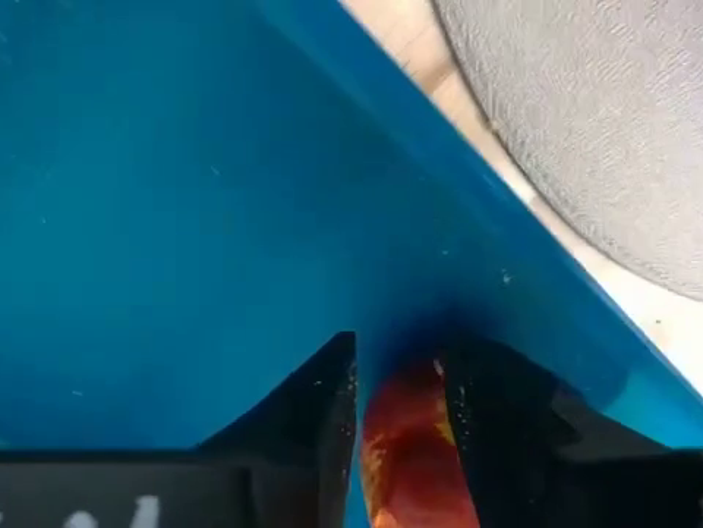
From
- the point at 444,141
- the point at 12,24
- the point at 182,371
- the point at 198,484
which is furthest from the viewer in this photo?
the point at 182,371

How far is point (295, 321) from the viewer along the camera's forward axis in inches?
6.04

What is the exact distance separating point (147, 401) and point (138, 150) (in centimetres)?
8.5

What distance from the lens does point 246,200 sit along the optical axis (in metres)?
0.131

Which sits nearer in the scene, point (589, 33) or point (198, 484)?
point (198, 484)

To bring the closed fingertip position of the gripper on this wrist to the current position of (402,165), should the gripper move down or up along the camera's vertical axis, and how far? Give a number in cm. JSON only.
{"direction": "up", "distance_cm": 4.6}

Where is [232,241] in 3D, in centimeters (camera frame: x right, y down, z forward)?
(-3.4, -0.6, 13.7)

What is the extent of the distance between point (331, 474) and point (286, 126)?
0.085 m

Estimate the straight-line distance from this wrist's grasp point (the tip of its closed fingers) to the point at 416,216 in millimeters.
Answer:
46

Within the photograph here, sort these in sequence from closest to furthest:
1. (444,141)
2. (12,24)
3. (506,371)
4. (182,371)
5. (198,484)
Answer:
(198,484), (506,371), (12,24), (444,141), (182,371)

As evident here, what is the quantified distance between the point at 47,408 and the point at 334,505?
4.90 inches

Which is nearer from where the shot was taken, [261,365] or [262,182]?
[262,182]

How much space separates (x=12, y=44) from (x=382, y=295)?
0.367 feet

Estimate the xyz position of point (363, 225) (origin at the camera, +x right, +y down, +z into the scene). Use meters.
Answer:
(0.004, -0.011, 0.140)

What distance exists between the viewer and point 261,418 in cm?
6.7

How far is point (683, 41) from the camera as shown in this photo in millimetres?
122

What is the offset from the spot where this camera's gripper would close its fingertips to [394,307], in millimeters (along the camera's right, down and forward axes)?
(1, -5, 45)

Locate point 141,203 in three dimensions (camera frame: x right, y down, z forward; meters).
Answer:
(-0.054, -0.016, 0.125)

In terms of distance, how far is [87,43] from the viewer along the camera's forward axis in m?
0.105

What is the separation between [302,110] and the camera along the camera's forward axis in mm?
121

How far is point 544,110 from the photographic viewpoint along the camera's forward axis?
0.416 ft

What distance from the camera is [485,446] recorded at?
8.0 centimetres

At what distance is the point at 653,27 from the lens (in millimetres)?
119

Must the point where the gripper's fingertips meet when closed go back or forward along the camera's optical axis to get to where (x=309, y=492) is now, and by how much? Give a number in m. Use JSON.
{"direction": "back", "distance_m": 0.051}

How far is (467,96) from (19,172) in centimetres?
11.3
